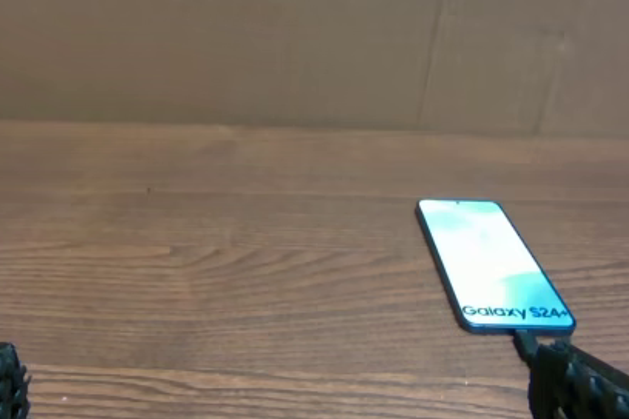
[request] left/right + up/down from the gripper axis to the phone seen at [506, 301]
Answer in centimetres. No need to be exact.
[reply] You'd move 16 cm right and 15 cm down.
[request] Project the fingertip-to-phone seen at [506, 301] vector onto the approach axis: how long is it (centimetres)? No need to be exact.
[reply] Looks like 21 cm.
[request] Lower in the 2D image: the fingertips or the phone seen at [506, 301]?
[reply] In the 2D image, the fingertips appear lower than the phone seen at [506, 301].
